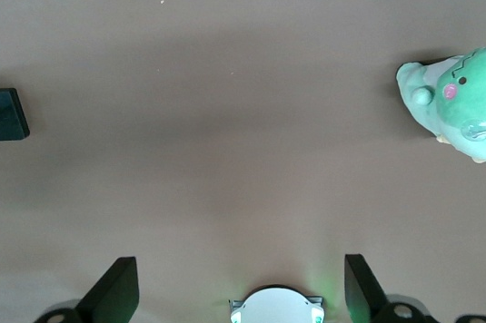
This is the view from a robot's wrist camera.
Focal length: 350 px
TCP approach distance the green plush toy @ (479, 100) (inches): 7.8
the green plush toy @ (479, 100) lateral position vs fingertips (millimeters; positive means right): 231
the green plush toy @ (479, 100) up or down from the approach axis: up
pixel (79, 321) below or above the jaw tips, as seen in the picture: below
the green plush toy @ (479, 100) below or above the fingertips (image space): above
